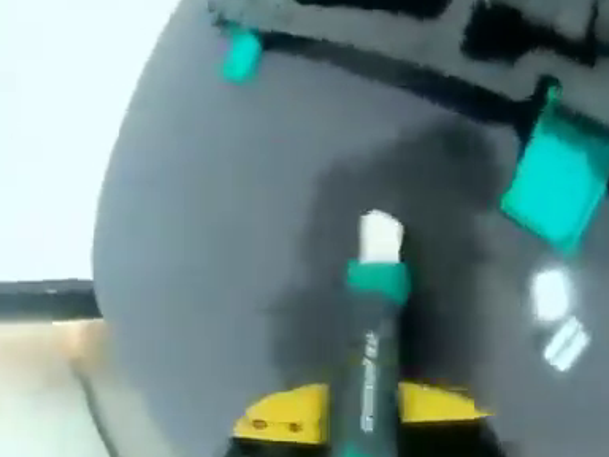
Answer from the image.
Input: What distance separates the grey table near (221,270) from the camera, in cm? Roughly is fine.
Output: 24
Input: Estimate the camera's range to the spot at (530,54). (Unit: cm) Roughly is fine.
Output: 8
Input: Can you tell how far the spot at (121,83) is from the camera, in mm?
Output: 434
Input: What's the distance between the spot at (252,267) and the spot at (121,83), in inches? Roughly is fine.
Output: 16
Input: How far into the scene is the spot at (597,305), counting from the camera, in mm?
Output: 94
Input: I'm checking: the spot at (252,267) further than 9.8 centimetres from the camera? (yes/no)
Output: Yes.
